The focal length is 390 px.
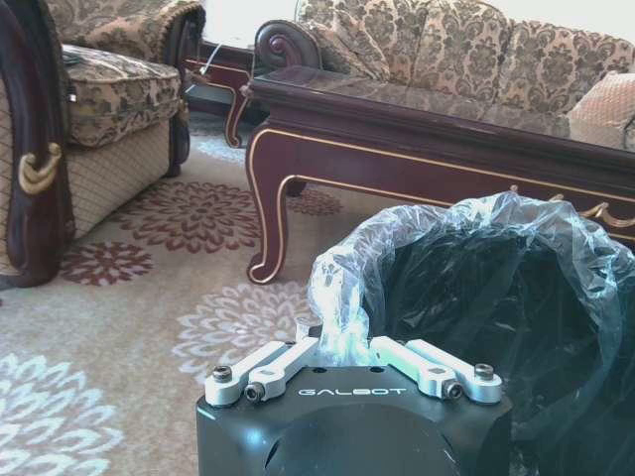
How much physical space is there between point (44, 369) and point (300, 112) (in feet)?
2.241

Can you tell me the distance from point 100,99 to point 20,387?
2.004 ft

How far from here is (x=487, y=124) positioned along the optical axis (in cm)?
80.9

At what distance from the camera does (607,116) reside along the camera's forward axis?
2040 millimetres

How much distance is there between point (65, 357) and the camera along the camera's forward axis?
0.713 m

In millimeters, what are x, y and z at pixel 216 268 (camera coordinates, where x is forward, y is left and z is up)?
(1059, 278, -66)

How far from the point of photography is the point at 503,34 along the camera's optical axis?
2261 mm

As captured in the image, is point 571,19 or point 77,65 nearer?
point 77,65

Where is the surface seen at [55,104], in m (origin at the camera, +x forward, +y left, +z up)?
(0.782, 0.535, 0.283)

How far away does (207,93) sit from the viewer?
8.524 ft

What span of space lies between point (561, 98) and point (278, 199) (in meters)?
2.198

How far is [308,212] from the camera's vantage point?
151.2cm

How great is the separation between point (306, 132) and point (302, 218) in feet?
2.053

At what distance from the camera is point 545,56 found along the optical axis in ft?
7.374

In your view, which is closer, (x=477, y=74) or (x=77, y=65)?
(x=77, y=65)

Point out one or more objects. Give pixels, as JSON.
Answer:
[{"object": "clear liner", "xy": [466, 239]}]

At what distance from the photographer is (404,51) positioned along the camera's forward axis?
228.3 cm

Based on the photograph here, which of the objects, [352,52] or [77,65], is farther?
[352,52]
